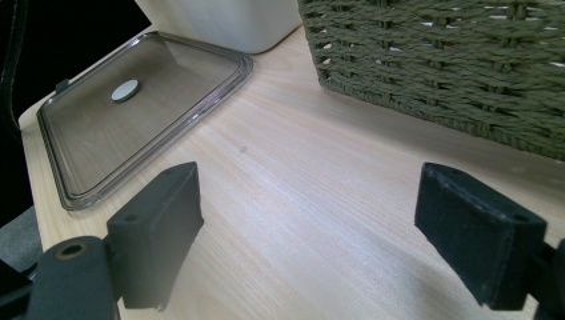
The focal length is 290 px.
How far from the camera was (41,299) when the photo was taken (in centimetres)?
4.9

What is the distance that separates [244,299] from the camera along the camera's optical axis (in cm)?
14.0

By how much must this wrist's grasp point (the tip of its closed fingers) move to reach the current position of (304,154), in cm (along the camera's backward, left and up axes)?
(-7.3, -0.6, 1.0)

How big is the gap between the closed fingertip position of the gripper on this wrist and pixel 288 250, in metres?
0.054

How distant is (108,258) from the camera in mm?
65

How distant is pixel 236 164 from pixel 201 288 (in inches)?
3.24

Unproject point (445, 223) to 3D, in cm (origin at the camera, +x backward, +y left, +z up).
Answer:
(-8.1, -4.6, -1.8)

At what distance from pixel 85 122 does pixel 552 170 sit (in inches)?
15.85

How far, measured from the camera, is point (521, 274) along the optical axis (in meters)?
0.062

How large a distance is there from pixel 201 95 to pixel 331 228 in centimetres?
19.0

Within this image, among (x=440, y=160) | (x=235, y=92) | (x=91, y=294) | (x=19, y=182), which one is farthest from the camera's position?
(x=19, y=182)

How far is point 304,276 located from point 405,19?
0.430ft

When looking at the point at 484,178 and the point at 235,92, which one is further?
the point at 235,92

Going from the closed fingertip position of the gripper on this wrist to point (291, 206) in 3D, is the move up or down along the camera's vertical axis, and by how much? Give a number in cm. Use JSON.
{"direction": "down", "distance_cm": 2.0}

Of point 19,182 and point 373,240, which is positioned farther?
point 19,182

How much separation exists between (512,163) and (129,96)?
1.151 feet

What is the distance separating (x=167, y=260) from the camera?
7.5 cm

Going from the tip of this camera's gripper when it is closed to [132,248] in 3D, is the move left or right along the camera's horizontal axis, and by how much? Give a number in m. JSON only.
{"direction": "left", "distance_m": 0.043}

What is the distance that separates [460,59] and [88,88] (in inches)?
17.38

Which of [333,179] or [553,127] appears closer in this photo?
[553,127]

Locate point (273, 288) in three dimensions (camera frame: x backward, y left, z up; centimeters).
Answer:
(-13.8, 0.4, -6.2)

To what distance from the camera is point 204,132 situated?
0.782 ft

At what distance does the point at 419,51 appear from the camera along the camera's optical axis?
0.142 meters

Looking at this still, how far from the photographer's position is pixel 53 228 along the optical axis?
0.225 meters

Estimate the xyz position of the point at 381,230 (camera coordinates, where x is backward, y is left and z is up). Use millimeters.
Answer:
(-138, -48, -34)

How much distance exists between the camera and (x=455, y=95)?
14.4cm

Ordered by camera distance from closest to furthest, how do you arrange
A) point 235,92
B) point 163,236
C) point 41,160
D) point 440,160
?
point 163,236, point 440,160, point 235,92, point 41,160
